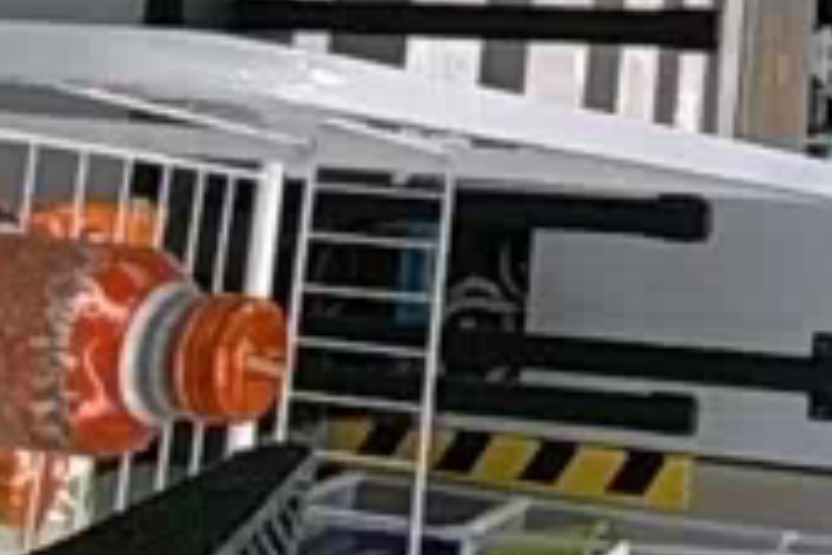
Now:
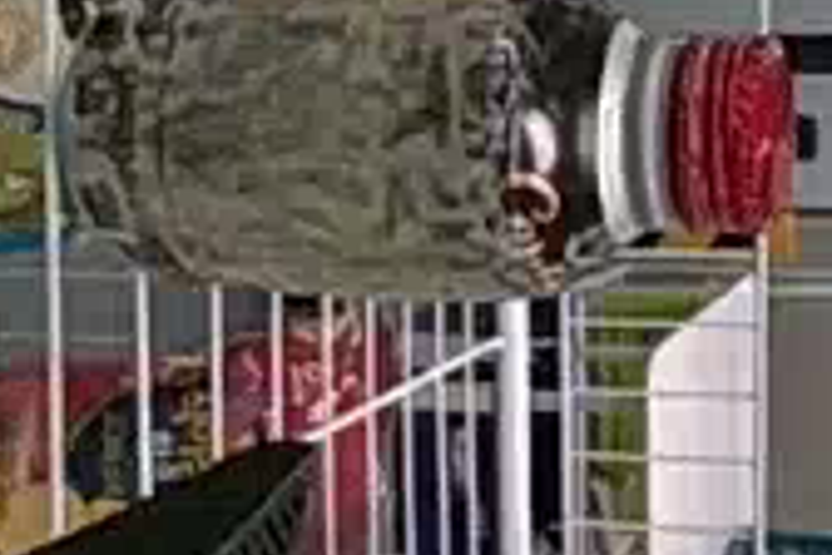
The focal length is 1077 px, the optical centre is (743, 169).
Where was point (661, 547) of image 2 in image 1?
out of view
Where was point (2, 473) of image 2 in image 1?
out of view
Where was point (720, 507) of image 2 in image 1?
out of view
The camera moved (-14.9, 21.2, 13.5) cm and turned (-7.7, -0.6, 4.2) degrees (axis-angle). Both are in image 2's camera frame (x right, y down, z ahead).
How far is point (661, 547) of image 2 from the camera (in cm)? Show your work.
Same point in image 1: out of view, so can't triangulate
Depth ≈ 112.5 cm
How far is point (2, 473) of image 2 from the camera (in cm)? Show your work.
Same point in image 1: out of view, so can't triangulate
Depth ≈ 37.8 cm
